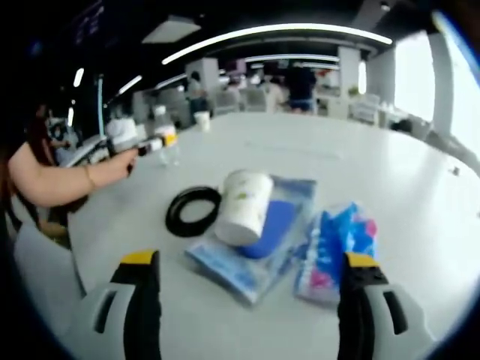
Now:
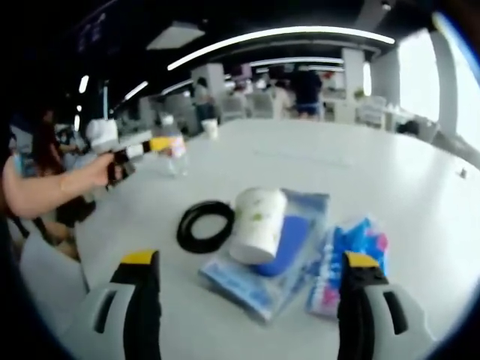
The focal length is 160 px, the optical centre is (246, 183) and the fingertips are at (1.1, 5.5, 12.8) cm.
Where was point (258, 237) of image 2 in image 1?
[242, 215]
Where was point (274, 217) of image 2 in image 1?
[259, 197]
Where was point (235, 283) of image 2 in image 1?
[221, 264]
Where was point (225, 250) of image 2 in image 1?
[211, 232]
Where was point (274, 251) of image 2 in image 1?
[259, 231]
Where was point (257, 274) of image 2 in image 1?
[243, 257]
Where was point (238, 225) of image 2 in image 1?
[224, 205]
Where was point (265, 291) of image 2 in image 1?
[250, 272]
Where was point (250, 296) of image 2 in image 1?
[235, 277]
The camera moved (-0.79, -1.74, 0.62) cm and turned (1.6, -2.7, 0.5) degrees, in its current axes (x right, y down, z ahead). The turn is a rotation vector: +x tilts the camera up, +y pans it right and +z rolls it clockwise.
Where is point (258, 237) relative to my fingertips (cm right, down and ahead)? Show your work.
In image 1: (242, 215)
Lens distortion: too large to triangulate
Estimated depth ~ 15.8 cm
Right of the camera ~ 1.2 cm
Down from the camera ~ 5.6 cm
Offset = (right, down, depth) - fingertips = (1.2, 5.6, 15.8) - (1.1, 5.5, 12.8) = (0.1, 0.1, 3.0) cm
Between the fingers? no
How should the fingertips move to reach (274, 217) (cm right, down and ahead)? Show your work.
In image 1: (259, 197)
Lens distortion: small
With the camera's turn undone = (259, 197) rotated by (-1.6, 2.7, -0.5) degrees = (267, 201)
Parallax in y = 201 - 217 = -16 px
Pixels from centre = 201 - 183 = 18 px
Depth = (focal length * move down - pixels from centre * move ahead) / parallax = (160 * (-1.74) - 18 * 0.62) / (-16) = (-278.4 - 11.16) / (-16) = -289.56 / (-16) = 18.1 cm
Right of the camera ~ 3.2 cm
Down from the camera ~ 4.0 cm
Offset = (right, down, depth) - fingertips = (3.2, 4.0, 18.1) - (1.1, 5.5, 12.8) = (2.1, -1.5, 5.3) cm
Between the fingers? no
